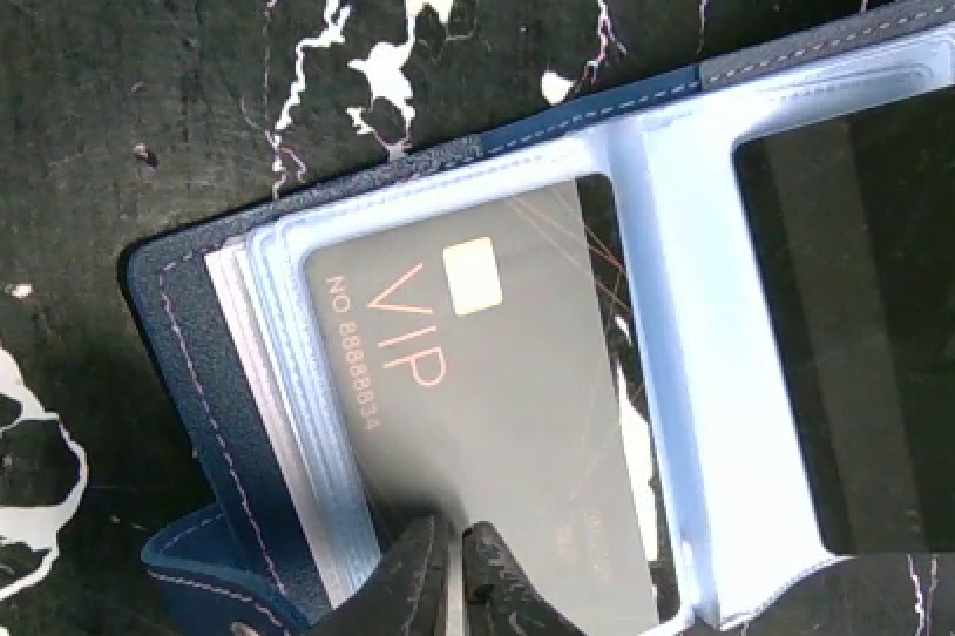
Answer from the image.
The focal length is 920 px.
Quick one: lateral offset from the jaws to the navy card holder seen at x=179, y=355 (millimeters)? left 39 mm
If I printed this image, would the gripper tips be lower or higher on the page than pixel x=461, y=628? higher
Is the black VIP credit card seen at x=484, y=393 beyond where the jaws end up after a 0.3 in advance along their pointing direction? yep
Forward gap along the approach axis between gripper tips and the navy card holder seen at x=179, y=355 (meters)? 0.011 m
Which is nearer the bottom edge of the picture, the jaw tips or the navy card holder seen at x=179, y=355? the jaw tips
